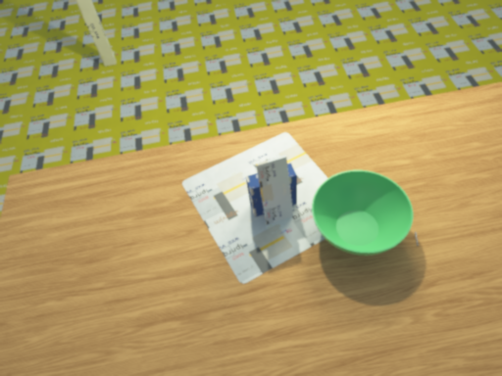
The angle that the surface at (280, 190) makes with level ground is 78°.
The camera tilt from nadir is 36°.
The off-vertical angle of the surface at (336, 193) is 37°.
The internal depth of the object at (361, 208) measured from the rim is 3 inches.
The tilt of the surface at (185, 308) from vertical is 90°.
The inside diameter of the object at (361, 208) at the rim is 7 inches.
